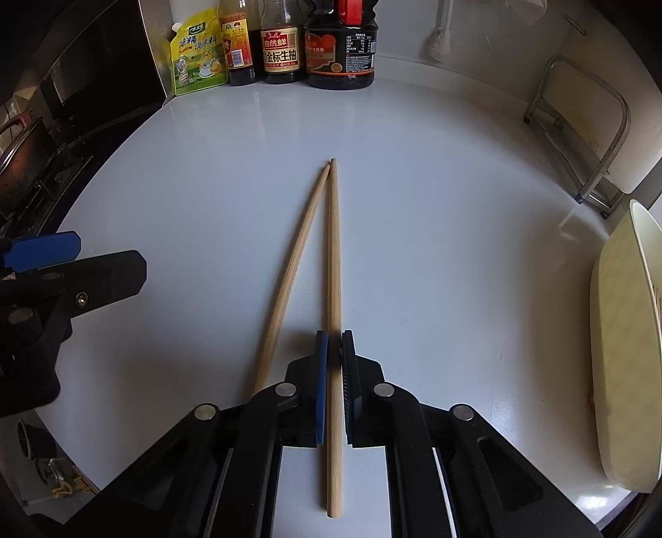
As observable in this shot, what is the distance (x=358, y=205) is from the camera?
172mm

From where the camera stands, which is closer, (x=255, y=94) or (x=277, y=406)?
(x=277, y=406)

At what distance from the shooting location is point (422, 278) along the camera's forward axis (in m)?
0.146

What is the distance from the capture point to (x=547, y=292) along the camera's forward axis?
14.1 centimetres

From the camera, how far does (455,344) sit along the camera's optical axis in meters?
0.128

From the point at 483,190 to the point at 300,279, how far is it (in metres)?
0.176

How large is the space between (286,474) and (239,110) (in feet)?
1.198

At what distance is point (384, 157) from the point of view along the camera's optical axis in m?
0.200

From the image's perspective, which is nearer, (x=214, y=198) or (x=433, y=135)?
(x=214, y=198)

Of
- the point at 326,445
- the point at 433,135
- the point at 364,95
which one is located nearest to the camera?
the point at 326,445

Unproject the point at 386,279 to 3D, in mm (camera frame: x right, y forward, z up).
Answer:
(31, 146, 1)

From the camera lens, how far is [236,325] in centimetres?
13.3

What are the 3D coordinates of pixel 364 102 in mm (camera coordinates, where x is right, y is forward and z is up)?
(40, 259, 224)

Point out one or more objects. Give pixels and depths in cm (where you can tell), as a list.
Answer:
- cream bowl [616, 331]
- metal rack [586, 136]
- white counter [434, 228]: 16.4 cm
- yellow seasoning pouch [198, 54]

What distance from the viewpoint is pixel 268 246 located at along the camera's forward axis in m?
0.156

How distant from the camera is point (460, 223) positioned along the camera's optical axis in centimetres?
16.7

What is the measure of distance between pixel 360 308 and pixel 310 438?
82mm

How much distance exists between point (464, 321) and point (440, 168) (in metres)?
0.140
